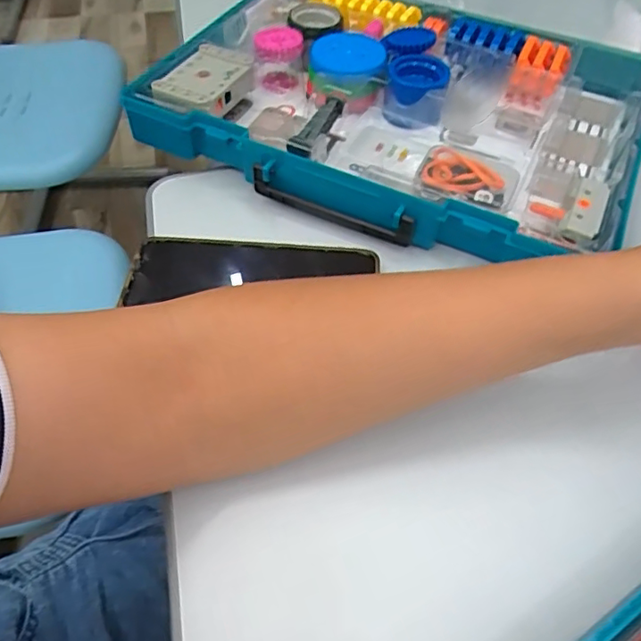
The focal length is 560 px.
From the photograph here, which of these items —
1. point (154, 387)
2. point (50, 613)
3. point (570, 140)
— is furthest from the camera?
point (570, 140)

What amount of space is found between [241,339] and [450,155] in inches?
8.36

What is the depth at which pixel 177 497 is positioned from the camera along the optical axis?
0.28m

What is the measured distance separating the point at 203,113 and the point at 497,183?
0.21 m

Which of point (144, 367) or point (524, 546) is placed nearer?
point (144, 367)

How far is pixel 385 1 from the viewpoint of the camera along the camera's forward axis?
469mm

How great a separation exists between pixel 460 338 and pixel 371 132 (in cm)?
24.0

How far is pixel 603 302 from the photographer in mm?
254

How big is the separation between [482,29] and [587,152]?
5.14 inches

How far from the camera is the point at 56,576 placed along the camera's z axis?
1.350ft

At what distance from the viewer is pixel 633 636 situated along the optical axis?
0.720ft

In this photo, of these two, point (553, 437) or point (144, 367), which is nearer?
point (144, 367)

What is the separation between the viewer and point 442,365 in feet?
0.88

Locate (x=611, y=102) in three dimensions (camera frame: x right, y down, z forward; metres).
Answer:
(0.238, -0.178, 0.457)

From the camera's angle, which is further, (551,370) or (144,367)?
(551,370)

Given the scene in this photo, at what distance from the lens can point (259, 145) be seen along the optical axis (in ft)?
1.24

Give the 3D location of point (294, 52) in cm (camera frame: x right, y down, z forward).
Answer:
(-2.1, -21.4, 44.1)

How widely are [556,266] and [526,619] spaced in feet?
0.53

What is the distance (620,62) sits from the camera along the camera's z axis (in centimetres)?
44.0

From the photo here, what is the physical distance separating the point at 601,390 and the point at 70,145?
975 mm

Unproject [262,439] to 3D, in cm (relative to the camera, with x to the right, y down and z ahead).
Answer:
(-2.8, 5.6, 26.4)

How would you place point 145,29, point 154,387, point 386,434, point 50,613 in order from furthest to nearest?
1. point 145,29
2. point 50,613
3. point 386,434
4. point 154,387

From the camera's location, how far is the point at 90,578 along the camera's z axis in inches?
16.40
